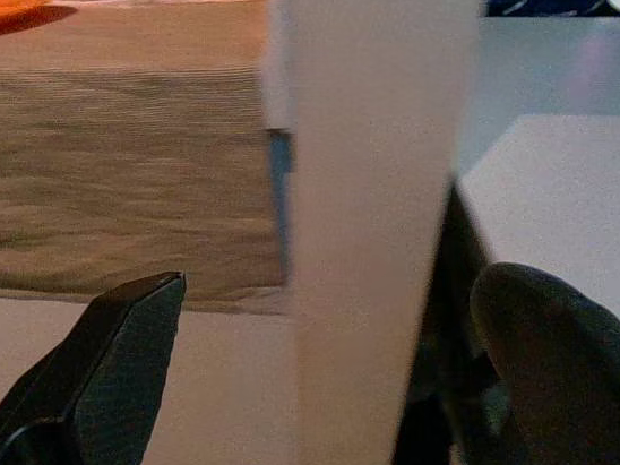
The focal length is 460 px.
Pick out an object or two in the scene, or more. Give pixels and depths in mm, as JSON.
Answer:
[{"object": "white pillar", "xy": [371, 198], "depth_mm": 282}]

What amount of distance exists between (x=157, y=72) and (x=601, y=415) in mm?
235

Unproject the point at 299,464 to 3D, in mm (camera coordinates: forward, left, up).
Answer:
(479, 11, -244)

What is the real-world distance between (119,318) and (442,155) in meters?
0.22

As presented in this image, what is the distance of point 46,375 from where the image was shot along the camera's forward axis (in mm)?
64

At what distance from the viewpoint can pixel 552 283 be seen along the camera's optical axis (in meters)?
0.08

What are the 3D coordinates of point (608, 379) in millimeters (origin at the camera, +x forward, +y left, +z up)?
(65, -42, -21)

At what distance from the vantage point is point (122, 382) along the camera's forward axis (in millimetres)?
71

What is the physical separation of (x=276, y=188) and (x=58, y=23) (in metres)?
0.23

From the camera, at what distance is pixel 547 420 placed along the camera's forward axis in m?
0.08

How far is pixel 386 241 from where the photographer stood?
29.9cm

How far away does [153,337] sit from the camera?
3.32 inches

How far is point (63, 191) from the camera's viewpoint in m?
0.27

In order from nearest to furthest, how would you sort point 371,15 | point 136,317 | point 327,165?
point 136,317, point 371,15, point 327,165

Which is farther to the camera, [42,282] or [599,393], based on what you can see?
[42,282]

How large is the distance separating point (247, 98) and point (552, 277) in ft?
0.62

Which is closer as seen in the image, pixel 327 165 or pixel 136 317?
pixel 136 317

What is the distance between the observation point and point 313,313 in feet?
1.12
